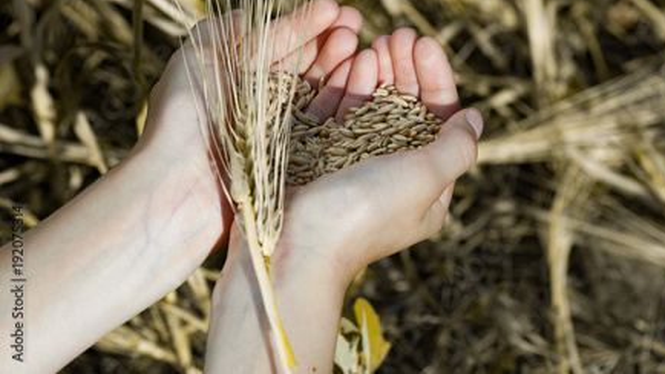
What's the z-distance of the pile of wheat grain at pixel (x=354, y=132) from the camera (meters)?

0.557 m

